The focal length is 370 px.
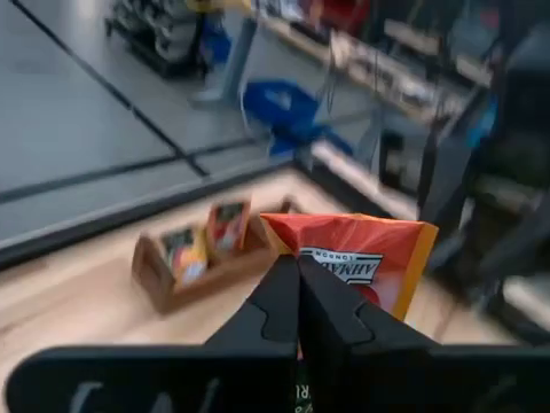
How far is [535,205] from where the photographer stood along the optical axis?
194 millimetres

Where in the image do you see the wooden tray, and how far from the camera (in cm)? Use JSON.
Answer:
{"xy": [199, 258], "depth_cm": 45.0}

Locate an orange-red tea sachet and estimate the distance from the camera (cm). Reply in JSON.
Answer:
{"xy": [362, 272], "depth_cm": 11.9}

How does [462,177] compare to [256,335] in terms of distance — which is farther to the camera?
[462,177]

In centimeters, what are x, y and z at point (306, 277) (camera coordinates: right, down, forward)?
(0.7, 1.7, 8.8)

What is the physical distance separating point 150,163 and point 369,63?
4.553ft

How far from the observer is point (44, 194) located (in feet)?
5.192

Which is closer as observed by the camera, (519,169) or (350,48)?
(519,169)

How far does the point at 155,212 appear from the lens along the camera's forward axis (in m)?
0.518

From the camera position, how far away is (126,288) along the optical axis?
0.419 metres

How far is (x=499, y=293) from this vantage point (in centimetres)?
64.9

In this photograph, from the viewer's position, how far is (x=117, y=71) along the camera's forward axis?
9.099 feet

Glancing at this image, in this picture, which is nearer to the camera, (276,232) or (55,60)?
(276,232)

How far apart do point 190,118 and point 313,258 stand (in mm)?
2675

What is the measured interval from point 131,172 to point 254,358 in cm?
204.2

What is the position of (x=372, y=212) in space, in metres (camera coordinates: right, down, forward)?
(0.189, 0.012, 0.725)

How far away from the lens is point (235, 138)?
104.16 inches

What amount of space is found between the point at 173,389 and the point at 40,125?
7.630ft

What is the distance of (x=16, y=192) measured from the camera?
5.045 ft
